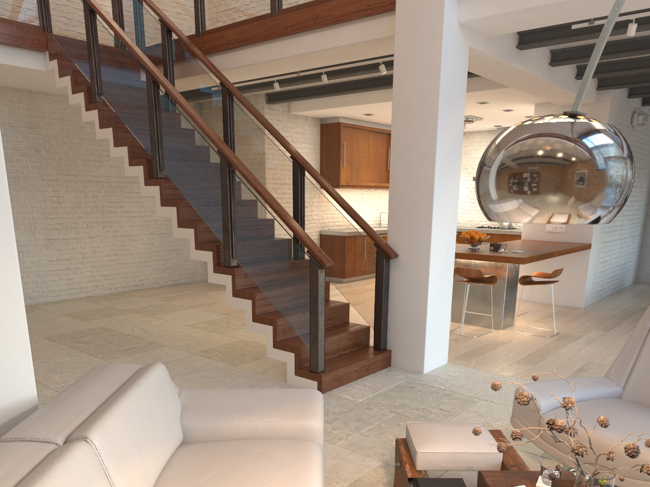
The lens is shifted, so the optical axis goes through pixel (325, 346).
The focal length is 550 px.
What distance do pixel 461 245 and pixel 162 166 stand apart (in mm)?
3949

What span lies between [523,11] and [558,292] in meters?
4.82

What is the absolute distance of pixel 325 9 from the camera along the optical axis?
5047 millimetres

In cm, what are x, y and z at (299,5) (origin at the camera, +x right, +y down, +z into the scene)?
(-24, -325, 527)

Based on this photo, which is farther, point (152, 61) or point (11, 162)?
point (11, 162)

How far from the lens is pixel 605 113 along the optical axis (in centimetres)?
729

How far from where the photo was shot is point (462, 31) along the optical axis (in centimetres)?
444

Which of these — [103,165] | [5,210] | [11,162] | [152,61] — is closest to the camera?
[5,210]

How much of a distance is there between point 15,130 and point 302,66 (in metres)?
4.14

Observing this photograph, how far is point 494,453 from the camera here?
8.42 feet

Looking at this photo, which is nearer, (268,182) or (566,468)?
(566,468)

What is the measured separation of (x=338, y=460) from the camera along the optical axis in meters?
3.33

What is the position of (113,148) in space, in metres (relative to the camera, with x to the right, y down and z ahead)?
(-2.15, -2.02, 5.65)

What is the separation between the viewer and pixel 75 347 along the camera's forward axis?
18.8ft

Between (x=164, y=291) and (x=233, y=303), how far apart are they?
4.53 metres

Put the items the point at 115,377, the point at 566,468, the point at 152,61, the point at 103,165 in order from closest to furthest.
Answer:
1. the point at 115,377
2. the point at 566,468
3. the point at 152,61
4. the point at 103,165

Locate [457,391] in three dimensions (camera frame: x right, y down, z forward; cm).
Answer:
(108, 37, 453)

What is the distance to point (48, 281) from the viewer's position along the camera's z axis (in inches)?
316

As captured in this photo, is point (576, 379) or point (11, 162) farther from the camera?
point (11, 162)

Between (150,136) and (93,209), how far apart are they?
363 cm

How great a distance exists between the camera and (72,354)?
216 inches

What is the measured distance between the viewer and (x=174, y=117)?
5012 mm

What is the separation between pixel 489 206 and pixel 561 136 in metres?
0.19
